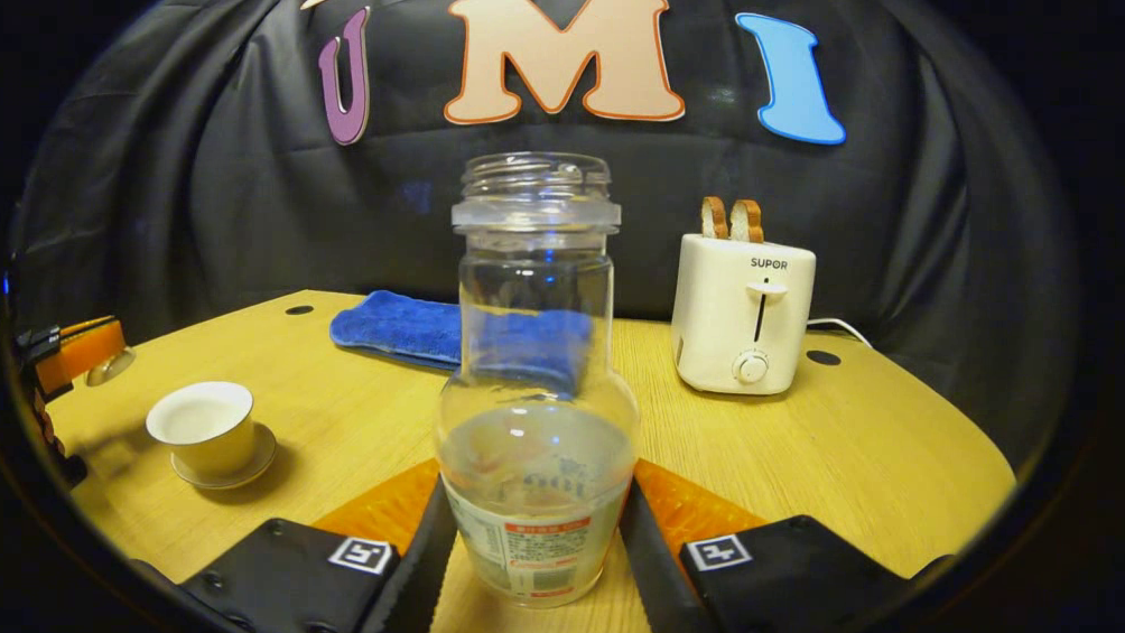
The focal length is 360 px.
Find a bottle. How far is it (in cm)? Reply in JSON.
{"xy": [538, 415], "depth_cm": 8.7}
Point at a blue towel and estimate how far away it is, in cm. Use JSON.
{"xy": [533, 347], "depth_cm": 8.7}
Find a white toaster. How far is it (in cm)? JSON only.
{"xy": [743, 280], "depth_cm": 27.2}
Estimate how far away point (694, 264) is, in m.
0.320
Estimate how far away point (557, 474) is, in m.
0.083
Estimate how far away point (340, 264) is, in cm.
64.4
